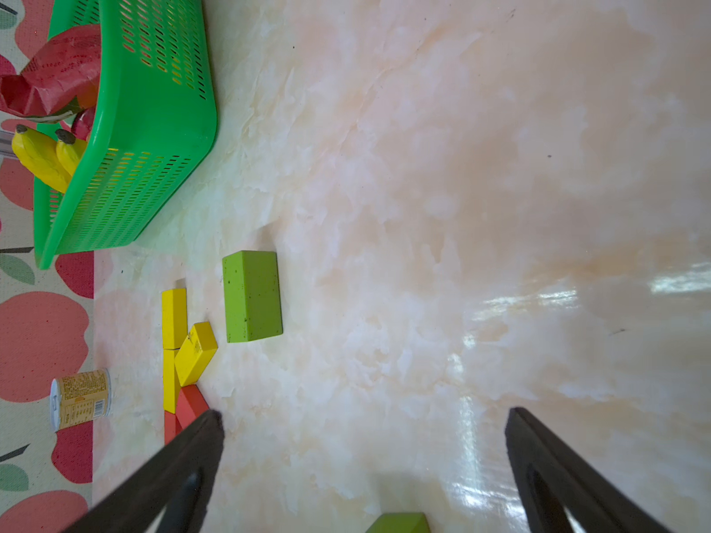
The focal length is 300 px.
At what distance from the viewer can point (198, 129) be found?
28.4 centimetres

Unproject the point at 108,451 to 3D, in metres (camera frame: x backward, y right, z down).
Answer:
(-0.504, -0.406, 0.283)

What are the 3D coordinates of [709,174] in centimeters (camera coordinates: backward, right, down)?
(-10.0, 12.1, -2.9)

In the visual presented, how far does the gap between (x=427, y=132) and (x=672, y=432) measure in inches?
6.08

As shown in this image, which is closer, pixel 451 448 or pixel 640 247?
pixel 640 247

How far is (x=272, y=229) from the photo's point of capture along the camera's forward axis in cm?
24.6

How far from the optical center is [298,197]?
227mm

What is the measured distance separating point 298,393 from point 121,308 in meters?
0.427

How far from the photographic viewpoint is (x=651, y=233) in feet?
0.355

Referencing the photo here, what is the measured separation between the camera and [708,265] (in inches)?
3.92

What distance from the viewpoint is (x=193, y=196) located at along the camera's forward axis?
0.338 meters

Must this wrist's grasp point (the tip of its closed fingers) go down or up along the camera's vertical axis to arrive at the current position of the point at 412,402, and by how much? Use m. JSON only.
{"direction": "down", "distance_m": 0.021}

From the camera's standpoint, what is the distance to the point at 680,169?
0.342 feet

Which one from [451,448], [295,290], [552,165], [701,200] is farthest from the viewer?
[295,290]

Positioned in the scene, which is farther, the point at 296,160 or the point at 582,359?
the point at 296,160

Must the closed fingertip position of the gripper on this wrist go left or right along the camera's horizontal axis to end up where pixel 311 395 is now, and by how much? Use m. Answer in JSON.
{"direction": "left", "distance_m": 0.032}

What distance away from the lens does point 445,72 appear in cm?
15.8

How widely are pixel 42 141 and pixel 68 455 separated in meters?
0.584

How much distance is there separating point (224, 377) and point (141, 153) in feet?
0.670

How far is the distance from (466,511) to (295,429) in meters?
0.124

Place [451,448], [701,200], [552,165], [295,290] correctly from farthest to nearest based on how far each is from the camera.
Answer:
[295,290]
[451,448]
[552,165]
[701,200]

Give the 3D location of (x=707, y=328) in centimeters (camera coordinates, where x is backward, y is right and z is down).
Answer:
(-10.0, 11.9, 2.0)

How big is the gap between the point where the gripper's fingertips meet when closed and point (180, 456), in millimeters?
50

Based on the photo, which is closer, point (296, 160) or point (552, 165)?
point (552, 165)

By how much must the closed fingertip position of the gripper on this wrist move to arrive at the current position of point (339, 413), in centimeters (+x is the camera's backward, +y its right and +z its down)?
(-10.0, -1.2, 4.1)

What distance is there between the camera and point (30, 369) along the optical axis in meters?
0.564

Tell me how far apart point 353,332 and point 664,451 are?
14.1 cm
